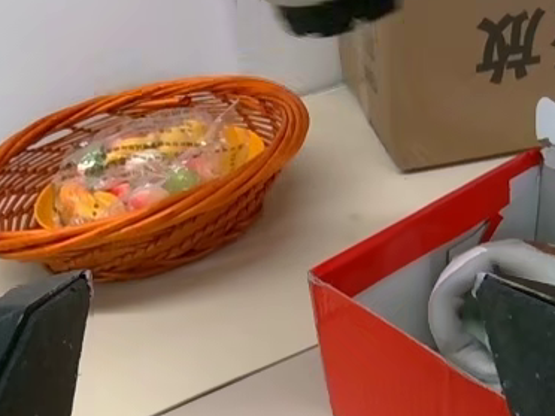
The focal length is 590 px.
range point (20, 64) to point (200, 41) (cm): 18
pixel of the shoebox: (431, 412)
